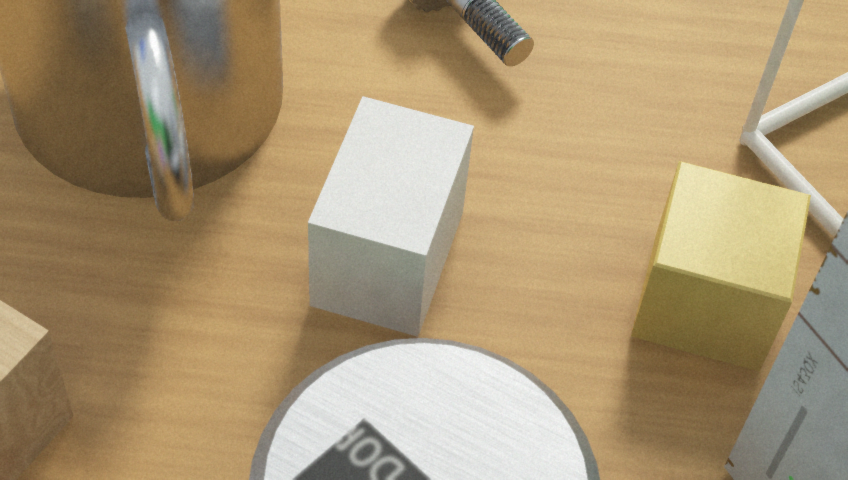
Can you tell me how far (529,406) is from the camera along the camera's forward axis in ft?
1.199

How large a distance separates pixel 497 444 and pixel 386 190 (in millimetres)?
77

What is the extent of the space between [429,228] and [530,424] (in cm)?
6.0

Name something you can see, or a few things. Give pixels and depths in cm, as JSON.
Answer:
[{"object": "bolt", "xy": [489, 26], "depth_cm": 46.2}, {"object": "block", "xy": [388, 215], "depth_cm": 39.0}]

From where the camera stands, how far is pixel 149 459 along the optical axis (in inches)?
15.36

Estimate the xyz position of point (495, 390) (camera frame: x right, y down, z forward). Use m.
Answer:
(0.018, 0.037, 0.367)

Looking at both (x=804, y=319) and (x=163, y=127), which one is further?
(x=163, y=127)

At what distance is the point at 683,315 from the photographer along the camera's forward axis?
40.4 centimetres

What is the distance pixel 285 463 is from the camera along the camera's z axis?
0.353 meters

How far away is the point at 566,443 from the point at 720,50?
0.587ft

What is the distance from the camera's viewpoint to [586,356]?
16.36 inches

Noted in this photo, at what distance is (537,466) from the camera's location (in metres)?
0.356

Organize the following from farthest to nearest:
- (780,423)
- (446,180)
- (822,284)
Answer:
(446,180) → (780,423) → (822,284)

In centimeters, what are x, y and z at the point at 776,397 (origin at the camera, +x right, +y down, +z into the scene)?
(8.5, 3.8, 35.6)

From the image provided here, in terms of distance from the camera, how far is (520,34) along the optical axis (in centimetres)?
45.8

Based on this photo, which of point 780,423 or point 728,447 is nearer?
point 780,423

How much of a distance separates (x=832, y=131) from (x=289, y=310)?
0.597 ft

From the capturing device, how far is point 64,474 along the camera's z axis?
38.6 centimetres
